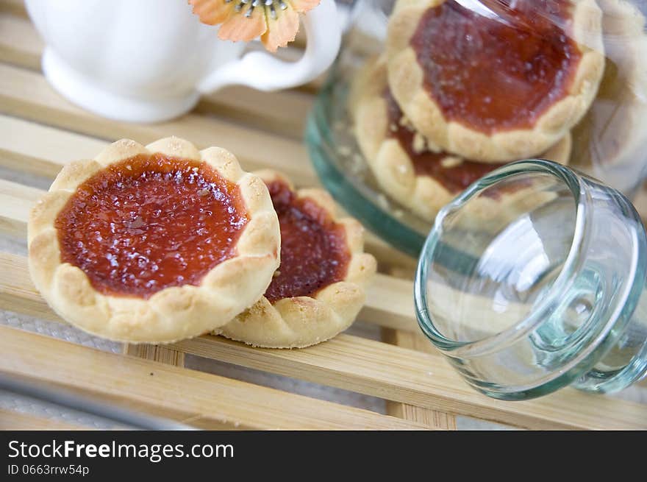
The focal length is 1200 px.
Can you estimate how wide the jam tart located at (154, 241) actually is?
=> 7.4 cm
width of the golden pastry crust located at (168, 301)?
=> 7.2 cm
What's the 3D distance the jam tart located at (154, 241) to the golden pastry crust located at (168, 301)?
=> 2.6 cm
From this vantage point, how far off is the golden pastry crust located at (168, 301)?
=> 34.1 cm
